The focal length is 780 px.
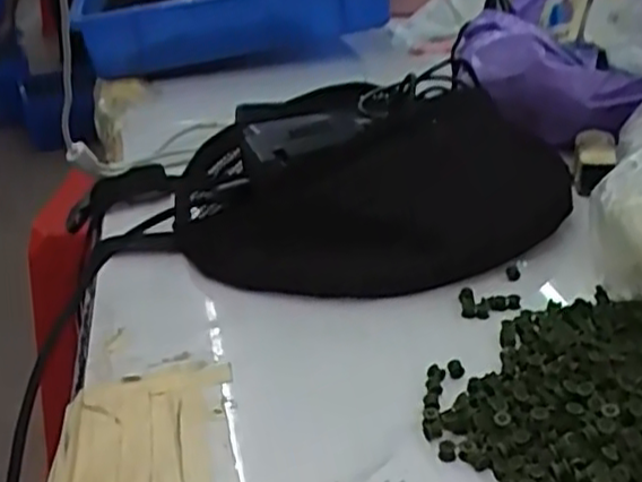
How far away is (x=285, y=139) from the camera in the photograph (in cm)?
47.4

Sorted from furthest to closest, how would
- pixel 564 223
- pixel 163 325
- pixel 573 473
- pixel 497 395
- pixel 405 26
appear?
pixel 405 26
pixel 564 223
pixel 163 325
pixel 497 395
pixel 573 473

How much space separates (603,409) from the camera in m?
0.336

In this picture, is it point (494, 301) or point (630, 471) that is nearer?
point (630, 471)

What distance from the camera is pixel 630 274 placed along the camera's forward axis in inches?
16.34

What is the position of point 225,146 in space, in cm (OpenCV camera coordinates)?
(-7.1, -7.0, 57.8)

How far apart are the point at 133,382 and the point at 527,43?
408mm

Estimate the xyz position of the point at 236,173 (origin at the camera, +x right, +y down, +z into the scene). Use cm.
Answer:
(-5.6, -4.4, 51.4)

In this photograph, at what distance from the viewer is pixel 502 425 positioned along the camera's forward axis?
0.340m

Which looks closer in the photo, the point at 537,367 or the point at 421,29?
the point at 537,367

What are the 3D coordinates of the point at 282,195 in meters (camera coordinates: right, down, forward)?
(-0.022, -0.026, 0.439)

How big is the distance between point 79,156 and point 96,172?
0.036 m

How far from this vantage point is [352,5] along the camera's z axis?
0.897 meters

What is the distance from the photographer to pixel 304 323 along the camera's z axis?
1.433 ft

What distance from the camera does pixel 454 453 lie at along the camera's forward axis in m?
0.336

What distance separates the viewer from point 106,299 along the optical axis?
0.446m

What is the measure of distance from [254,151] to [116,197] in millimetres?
153

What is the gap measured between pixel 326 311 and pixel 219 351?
70mm

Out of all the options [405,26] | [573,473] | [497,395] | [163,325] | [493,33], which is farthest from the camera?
[405,26]

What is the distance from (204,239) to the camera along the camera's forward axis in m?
0.502

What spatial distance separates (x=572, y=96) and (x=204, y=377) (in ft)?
1.162

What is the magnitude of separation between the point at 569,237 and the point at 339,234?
16.2cm

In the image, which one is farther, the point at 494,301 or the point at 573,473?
the point at 494,301
